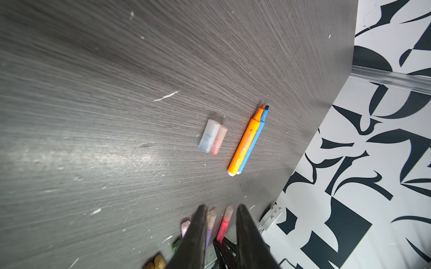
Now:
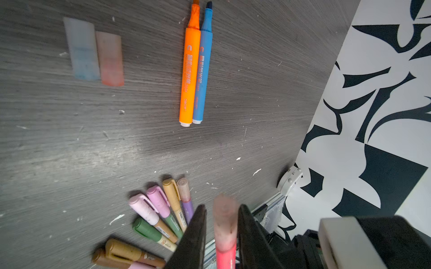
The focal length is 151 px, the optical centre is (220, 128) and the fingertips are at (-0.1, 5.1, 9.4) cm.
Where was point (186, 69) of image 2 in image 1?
[245, 142]
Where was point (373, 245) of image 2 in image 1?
out of view
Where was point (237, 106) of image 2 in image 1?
[257, 159]
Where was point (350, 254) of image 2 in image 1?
out of view
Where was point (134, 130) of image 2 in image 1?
[204, 176]
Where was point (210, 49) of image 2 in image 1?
[260, 131]
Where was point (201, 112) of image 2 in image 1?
[243, 167]
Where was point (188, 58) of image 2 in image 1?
[249, 136]
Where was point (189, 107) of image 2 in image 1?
[238, 164]
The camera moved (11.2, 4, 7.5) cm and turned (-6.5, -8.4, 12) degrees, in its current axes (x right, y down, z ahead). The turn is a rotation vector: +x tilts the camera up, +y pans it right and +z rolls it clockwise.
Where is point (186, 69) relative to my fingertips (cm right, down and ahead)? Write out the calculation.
Same point in image 1: (245, 142)
Lens distortion: small
Corrected for the turn = (245, 142) rotated by (6.5, 8.4, -12) degrees = (269, 117)
Parallax in x = 269 - 186 = 83 px
Pixels from centre = 269 - 220 = 49 px
Depth = (focal length * move right - pixels from centre * move ahead) / parallax = (151 * 11.2 - 49 * 7.5) / 83 = (1691.2 - 367.5) / 83 = 1323.7 / 83 = 15.9 cm
Right of the camera ≈ -3.7 cm
Down from the camera ≈ -5.9 cm
Offset = (right, down, depth) - fingertips = (-3.7, -5.9, 15.9) - (-0.1, 5.1, 9.4) = (-3.6, -11.0, 6.5) cm
If I closed now, would that point be between the fingertips? no
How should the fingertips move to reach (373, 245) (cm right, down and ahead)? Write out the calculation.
Same point in image 1: out of view, so can't triangulate
Depth by eye ≈ 8.2 cm
Right of the camera ≈ 8.4 cm
Down from the camera ≈ 6.0 cm
Offset = (right, down, depth) - fingertips = (8.4, 6.0, 8.2) - (-0.1, 5.1, 9.4) = (8.5, 0.9, -1.2) cm
If I closed now, would that point be between the fingertips? no
